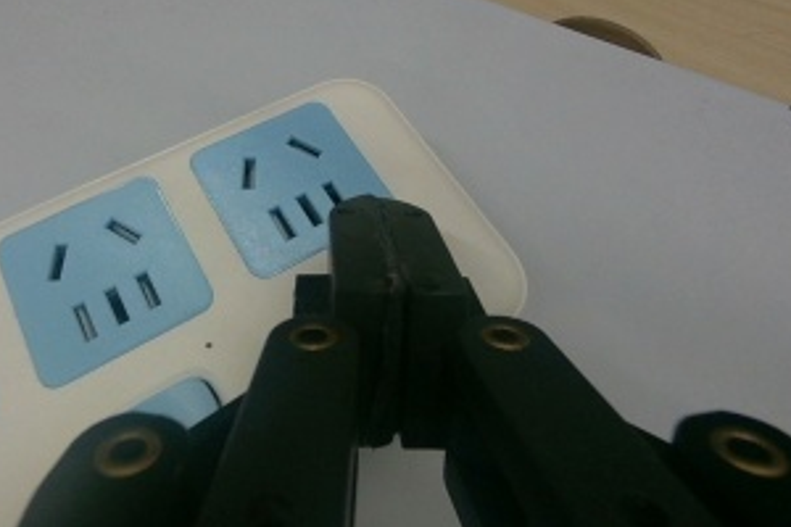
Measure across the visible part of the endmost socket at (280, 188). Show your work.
True span ≈ 3.3 cm
Edges: (221, 222), (354, 148)
Span in the image = √((354 − 221)² + (222 − 148)²) = 152 px
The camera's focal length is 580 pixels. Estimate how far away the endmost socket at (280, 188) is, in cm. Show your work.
Depth = focal length × true span / span in the image = 580 × 3.3 / 152 = 12.6 cm
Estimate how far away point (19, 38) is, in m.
0.18
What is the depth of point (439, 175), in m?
0.12
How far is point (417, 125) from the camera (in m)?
0.17
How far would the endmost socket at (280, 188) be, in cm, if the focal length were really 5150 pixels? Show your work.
Depth = focal length × true span / span in the image = 5150 × 3.3 / 152 = 111.8 cm
